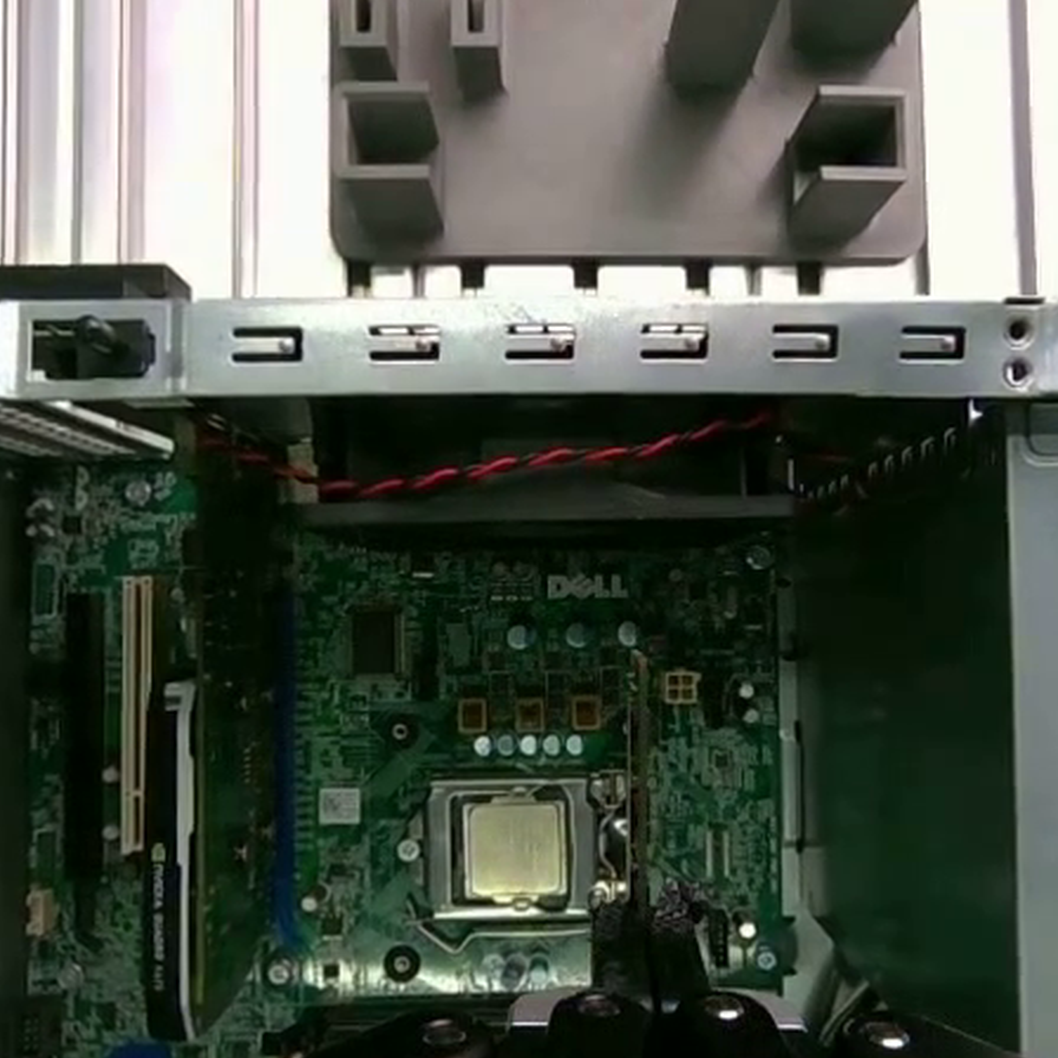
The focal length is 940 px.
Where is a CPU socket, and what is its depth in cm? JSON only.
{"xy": [508, 841], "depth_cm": 29.8}
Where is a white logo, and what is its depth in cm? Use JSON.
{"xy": [563, 584], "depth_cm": 30.7}
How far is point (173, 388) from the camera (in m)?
0.150
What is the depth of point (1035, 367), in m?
0.158
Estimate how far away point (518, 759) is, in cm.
30.3
